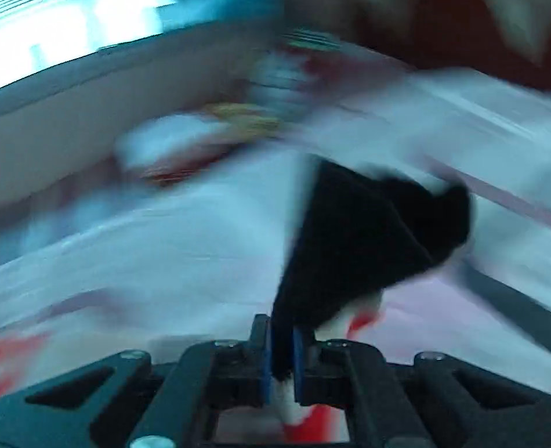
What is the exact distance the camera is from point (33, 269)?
1.400ft

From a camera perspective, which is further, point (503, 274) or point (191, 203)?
point (191, 203)

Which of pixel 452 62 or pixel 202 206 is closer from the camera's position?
pixel 202 206

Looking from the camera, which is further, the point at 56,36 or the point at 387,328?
the point at 56,36

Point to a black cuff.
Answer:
[363,246]

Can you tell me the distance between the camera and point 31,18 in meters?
1.553

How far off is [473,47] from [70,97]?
1.639m

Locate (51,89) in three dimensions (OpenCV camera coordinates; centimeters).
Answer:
(-97.1, -58.0, 163.1)

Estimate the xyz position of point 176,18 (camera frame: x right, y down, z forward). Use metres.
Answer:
(-0.478, -0.977, 1.856)

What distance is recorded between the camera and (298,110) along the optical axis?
143.0 cm

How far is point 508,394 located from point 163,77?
6.417 ft

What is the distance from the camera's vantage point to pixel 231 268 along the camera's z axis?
0.356 meters

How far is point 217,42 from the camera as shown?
1.874 meters

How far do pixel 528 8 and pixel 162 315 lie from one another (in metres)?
1.405

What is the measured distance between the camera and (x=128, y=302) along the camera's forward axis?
342 millimetres

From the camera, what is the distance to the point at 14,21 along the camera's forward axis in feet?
4.978

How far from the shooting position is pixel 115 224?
1.580 feet

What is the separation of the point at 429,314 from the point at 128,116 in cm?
179.4
